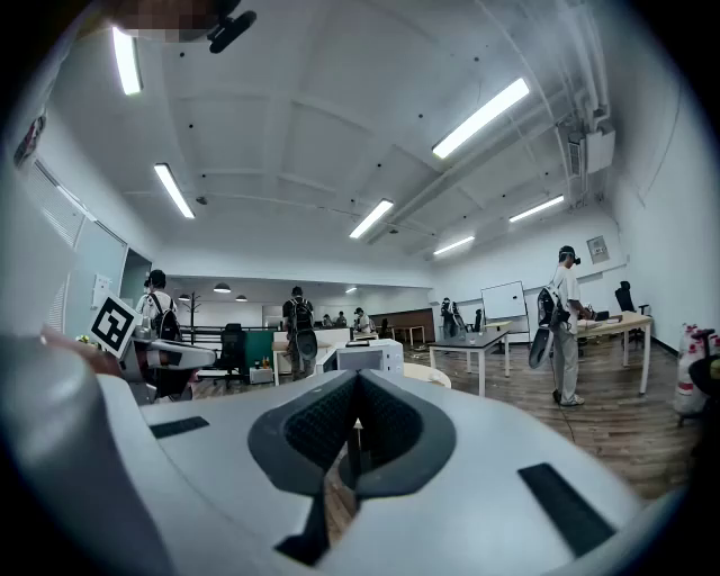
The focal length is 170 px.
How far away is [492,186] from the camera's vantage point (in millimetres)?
2740

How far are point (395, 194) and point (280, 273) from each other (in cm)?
316.7

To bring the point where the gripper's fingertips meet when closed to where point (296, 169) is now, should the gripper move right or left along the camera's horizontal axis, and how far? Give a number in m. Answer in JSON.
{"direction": "left", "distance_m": 1.149}

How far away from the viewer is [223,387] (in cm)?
226.0

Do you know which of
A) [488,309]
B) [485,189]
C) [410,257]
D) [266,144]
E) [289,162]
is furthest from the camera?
[410,257]

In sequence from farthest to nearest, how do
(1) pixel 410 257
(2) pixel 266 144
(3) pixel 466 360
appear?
(1) pixel 410 257 → (3) pixel 466 360 → (2) pixel 266 144

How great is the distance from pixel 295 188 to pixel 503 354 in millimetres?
6071

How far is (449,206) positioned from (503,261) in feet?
8.155

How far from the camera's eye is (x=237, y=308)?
4.391 m

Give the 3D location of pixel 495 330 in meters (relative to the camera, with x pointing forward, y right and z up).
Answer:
(3.833, 3.721, -1.212)

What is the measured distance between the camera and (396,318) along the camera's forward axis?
6499 mm

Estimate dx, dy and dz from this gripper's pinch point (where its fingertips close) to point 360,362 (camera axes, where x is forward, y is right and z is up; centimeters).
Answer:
(99.3, 1.5, -47.3)

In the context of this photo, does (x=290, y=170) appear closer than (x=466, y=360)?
Yes

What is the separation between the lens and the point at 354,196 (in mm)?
3451

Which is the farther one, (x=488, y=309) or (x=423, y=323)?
(x=423, y=323)

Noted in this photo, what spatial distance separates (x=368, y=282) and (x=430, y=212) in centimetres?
255.8

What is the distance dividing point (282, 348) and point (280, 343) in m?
0.450

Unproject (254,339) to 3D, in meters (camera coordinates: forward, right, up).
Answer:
(3.131, -2.180, -1.113)

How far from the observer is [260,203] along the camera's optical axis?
3296 millimetres

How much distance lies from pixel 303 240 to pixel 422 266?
14.143 feet

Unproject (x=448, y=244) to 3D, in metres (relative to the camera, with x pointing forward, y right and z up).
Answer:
(4.873, 2.779, 1.290)

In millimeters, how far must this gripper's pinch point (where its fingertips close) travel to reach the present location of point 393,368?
1058

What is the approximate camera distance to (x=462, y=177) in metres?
2.431

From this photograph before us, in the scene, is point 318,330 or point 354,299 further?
point 354,299

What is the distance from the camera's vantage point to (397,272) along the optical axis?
5.536 meters

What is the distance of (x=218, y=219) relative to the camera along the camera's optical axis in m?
3.193

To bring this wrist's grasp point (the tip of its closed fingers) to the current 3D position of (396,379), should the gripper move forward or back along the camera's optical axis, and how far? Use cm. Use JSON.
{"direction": "back", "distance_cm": 2.0}
